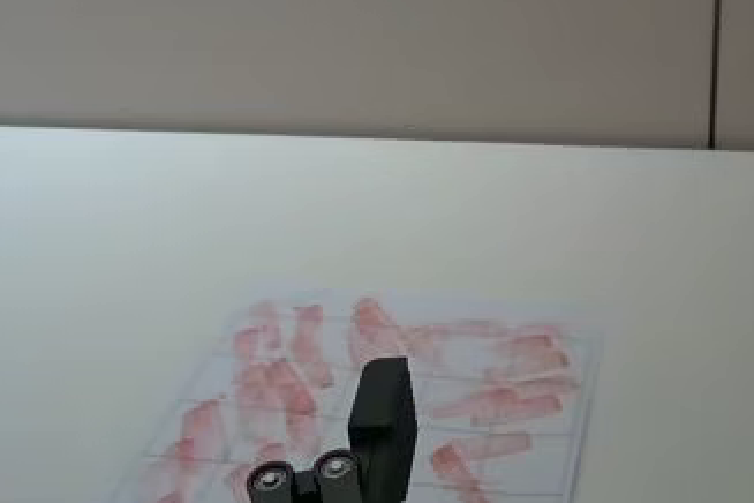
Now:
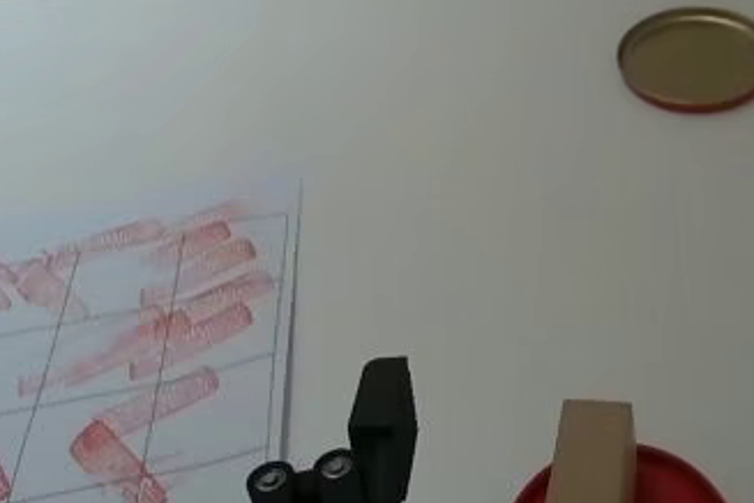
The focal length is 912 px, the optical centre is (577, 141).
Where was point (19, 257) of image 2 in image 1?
[408, 324]
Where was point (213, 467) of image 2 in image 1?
[521, 498]
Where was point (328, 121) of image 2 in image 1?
[630, 284]
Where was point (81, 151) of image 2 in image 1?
[456, 262]
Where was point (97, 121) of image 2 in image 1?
[469, 244]
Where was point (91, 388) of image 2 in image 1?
[447, 423]
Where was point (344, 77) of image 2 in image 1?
[645, 255]
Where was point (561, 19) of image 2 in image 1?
out of view
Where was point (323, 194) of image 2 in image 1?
[620, 336]
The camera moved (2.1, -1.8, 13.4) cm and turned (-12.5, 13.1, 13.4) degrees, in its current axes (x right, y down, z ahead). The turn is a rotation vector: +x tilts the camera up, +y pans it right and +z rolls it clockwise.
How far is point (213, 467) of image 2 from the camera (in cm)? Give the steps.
In image 1: (521, 498)
Lens distortion: small
Corrected for the turn = (521, 498) rotated by (12.5, -13.1, -13.4) degrees = (377, 319)
Parallax in x = 377 − 213 = 164 px
Pixels from centre = 377 − 577 = -200 px
Depth = (focal length × move right − pixels from centre × move ahead) ÷ parallax = (912 × 2.1 − (-200) × 13.4) ÷ 164 = (1915.2 − (-2680)) ÷ 164 = 4595.2 ÷ 164 = 28.0 cm
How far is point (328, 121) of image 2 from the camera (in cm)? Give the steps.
In image 1: (630, 284)
Lens distortion: small
Corrected for the turn = (630, 284) rotated by (12.5, -13.1, -13.4) degrees = (430, 94)
Parallax in x = 430 − 328 = 102 px
Pixels from centre = 430 − 577 = -147 px
Depth = (focal length × move right − pixels from centre × move ahead) ÷ parallax = (912 × 2.1 − (-147) × 13.4) ÷ 102 = (1915.2 − (-1969.8)) ÷ 102 = 3885 ÷ 102 = 38.1 cm
